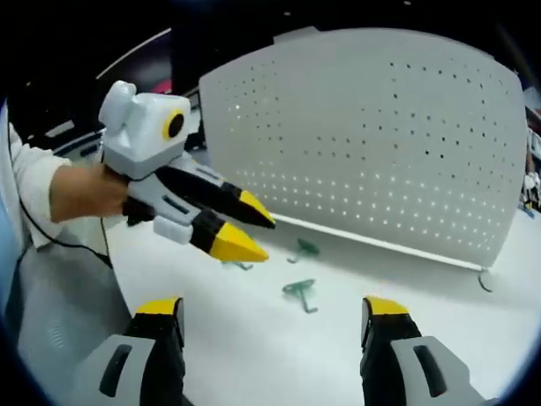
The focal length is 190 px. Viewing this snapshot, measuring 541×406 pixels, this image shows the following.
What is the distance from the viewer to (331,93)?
25.0 cm

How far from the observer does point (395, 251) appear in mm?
272

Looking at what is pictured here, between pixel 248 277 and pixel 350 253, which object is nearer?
pixel 248 277

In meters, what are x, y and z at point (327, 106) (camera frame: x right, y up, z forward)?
(0.091, 0.157, 0.263)

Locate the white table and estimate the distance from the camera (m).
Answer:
(251, 348), 0.160 m

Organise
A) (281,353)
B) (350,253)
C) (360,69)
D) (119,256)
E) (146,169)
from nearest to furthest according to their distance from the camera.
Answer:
(146,169) → (281,353) → (360,69) → (350,253) → (119,256)

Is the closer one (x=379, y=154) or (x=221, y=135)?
(x=379, y=154)

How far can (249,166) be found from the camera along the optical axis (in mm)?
418

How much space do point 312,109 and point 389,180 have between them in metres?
0.169

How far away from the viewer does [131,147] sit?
0.349 feet

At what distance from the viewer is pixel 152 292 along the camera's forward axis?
9.28 inches

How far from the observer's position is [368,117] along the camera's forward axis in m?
0.233

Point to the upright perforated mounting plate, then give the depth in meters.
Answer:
(375, 145), 0.243 meters

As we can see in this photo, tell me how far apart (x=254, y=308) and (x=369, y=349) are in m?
0.185

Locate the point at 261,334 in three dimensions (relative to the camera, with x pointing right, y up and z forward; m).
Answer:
(-0.011, -0.151, 0.177)

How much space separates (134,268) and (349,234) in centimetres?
43.5

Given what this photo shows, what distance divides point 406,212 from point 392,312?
0.245 meters

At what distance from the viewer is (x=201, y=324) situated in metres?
0.190

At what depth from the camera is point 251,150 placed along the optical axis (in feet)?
1.298
